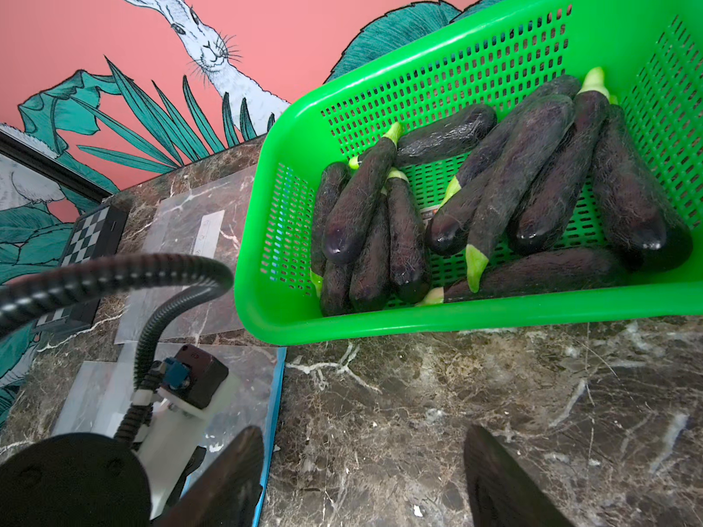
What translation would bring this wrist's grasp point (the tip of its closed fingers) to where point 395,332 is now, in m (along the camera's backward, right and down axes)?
(-0.101, 0.026, -0.010)

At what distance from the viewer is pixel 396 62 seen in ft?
0.977

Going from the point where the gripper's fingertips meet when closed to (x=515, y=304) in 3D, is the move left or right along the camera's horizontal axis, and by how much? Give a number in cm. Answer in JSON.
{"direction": "right", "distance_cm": 9.1}

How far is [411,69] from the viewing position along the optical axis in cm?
29.9

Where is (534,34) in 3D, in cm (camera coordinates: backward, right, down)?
(-26.5, 16.5, -19.2)

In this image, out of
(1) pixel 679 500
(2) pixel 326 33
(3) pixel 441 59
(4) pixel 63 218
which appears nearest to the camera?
(1) pixel 679 500

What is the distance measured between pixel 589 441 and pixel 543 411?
0.100ft

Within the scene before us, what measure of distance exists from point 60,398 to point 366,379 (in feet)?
1.845

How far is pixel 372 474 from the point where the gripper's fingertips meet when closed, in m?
0.200

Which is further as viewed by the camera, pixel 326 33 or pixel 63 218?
pixel 63 218

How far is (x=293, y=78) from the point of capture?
0.483 metres

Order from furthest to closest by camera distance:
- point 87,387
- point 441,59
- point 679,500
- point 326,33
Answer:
point 87,387, point 326,33, point 441,59, point 679,500

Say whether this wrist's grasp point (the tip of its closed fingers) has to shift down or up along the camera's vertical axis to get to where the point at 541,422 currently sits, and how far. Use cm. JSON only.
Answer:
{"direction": "down", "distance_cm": 5.9}

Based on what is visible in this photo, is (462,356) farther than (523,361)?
Yes

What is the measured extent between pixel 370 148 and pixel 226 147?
397mm

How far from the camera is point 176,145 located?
62.5 cm

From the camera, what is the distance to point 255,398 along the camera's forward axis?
0.336m

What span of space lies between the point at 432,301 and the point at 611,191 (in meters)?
0.157

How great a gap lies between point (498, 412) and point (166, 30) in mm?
610

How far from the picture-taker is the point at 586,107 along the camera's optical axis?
0.246 meters

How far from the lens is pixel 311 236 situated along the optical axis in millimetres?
347

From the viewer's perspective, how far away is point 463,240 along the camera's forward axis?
26.1cm

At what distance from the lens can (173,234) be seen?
1.791 feet

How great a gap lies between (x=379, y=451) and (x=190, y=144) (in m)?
0.632

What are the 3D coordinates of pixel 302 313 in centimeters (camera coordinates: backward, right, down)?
(-30.2, -4.9, 4.8)

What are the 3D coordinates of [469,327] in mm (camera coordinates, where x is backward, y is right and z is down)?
(-176, 72, 37)

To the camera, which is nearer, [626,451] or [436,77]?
[626,451]
